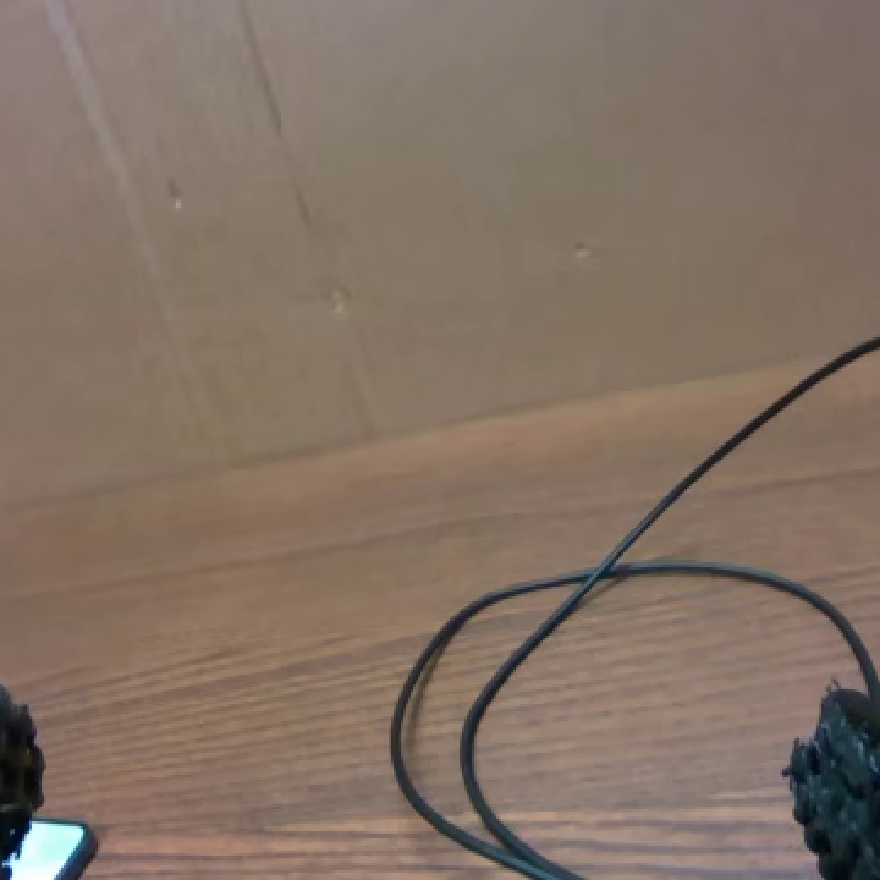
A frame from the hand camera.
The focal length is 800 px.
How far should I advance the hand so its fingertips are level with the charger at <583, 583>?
275 mm.

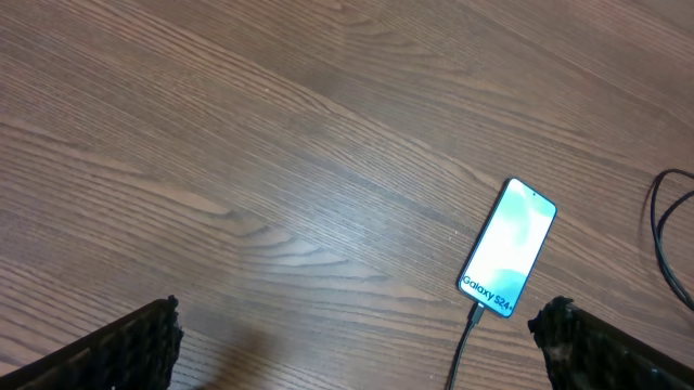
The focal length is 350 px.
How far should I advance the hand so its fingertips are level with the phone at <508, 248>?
278 mm.

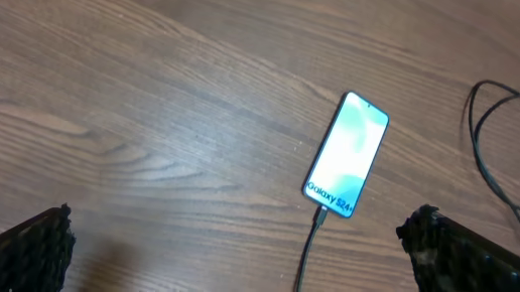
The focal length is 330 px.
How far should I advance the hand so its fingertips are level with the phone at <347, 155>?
293 mm.

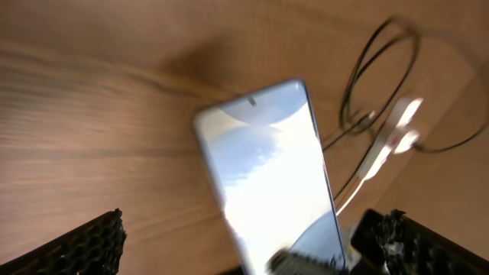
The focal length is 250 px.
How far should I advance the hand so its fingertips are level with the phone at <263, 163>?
61 mm.

